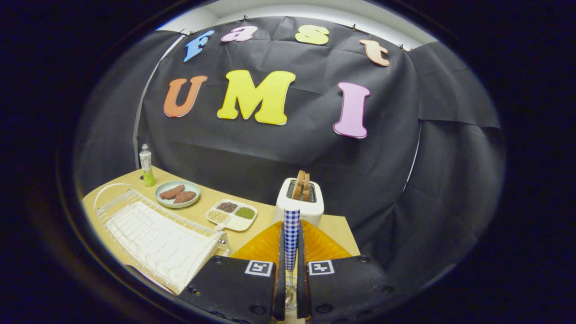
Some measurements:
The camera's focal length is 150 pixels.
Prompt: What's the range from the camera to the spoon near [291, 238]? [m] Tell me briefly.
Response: The camera sees the spoon near [291, 238] at a depth of 0.108 metres.

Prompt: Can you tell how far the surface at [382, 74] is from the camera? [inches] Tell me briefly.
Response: The surface at [382, 74] is at a depth of 20.1 inches.

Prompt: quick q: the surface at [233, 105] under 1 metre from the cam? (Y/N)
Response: Y

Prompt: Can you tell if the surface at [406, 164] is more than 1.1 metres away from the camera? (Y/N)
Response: N

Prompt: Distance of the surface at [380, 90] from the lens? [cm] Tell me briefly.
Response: From the viewpoint of this photo, the surface at [380, 90] is 53.6 centimetres away.

